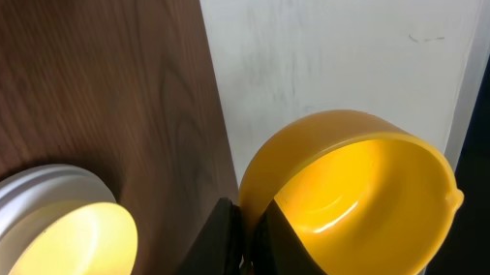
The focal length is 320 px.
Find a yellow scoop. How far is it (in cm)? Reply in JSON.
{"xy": [357, 180], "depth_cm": 11.7}
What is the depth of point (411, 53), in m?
0.38
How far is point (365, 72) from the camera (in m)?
0.41
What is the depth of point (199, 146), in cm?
53.2
